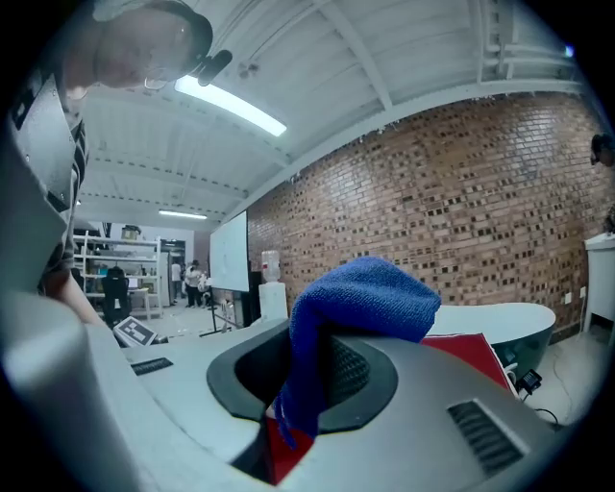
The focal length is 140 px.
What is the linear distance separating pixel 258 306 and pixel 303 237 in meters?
1.368

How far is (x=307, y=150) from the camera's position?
7.932 ft

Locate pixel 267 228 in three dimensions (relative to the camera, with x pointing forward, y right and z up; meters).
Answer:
(2.763, -0.712, 0.333)

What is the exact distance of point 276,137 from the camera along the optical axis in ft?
6.826

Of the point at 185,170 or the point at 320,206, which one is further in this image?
the point at 185,170

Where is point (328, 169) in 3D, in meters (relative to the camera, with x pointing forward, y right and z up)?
(1.920, 0.339, 1.079)

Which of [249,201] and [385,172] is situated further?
[249,201]

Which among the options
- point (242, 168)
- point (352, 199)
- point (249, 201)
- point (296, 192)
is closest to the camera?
point (352, 199)

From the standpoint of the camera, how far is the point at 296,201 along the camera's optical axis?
229.3cm

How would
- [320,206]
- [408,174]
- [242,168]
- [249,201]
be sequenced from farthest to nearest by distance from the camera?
[249,201]
[242,168]
[320,206]
[408,174]

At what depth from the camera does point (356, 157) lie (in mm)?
1644

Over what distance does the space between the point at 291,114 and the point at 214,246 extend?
2.389m

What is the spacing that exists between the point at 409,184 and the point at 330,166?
1092mm

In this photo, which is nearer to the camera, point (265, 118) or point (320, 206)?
point (265, 118)

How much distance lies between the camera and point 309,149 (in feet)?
7.870

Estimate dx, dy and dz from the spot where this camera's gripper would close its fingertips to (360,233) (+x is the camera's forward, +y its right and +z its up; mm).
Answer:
(1446, 635, 190)

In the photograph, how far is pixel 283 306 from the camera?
2.100 m

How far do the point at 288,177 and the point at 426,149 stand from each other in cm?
209.6

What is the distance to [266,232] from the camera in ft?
9.119

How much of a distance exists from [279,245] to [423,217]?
2.082 meters

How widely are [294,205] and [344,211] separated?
0.920 m

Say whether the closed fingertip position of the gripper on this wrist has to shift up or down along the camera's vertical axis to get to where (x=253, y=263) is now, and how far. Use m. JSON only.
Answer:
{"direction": "down", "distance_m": 0.346}

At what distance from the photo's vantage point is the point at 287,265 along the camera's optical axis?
7.580ft

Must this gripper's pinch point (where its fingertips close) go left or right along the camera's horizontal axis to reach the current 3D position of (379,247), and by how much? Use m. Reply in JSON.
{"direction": "right", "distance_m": 0.781}

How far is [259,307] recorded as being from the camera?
7.475ft

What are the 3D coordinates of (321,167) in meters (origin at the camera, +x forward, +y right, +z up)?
(2.005, 0.254, 1.156)

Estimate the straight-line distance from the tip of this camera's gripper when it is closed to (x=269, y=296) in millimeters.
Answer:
2076
